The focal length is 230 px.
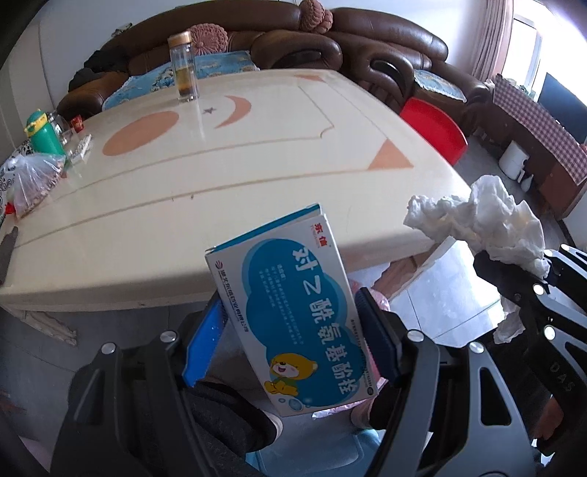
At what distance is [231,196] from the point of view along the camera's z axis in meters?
0.277

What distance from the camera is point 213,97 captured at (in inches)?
19.42

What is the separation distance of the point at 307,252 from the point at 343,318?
0.035 metres

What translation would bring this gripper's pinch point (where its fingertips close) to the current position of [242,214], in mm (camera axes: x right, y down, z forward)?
(-60, -60, 128)

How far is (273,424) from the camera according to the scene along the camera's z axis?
1.293 feet

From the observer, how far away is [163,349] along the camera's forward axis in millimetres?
64

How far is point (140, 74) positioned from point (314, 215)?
1.888 metres

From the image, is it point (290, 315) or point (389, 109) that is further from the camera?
point (389, 109)

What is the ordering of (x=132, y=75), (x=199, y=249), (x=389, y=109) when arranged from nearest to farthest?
(x=199, y=249)
(x=389, y=109)
(x=132, y=75)

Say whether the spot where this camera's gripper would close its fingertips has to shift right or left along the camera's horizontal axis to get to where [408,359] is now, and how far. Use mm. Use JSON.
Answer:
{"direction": "right", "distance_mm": 41}

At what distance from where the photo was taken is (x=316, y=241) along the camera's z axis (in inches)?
3.83

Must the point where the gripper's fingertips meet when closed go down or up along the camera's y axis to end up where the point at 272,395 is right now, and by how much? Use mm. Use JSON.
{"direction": "down", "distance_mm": 52}

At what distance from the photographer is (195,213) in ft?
0.846

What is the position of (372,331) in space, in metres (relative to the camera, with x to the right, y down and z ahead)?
(0.034, 0.041, 0.087)

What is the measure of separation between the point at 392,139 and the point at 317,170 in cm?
21.0

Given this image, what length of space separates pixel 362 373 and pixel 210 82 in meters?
0.839

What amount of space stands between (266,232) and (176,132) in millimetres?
419

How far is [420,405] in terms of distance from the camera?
41 mm

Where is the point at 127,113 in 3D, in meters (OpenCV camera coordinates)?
(-0.523, -0.384, 0.486)

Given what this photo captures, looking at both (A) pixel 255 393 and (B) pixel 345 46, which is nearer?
(A) pixel 255 393

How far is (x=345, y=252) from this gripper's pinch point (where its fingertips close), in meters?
0.133

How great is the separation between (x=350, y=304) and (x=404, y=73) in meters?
1.624

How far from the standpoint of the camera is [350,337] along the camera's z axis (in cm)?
9.8

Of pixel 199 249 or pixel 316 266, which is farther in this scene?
pixel 199 249

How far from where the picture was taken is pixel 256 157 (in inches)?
12.82

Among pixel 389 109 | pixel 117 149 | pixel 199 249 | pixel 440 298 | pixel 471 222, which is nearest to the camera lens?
pixel 471 222

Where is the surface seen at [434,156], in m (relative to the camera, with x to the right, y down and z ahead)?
(0.287, -0.164, 0.376)
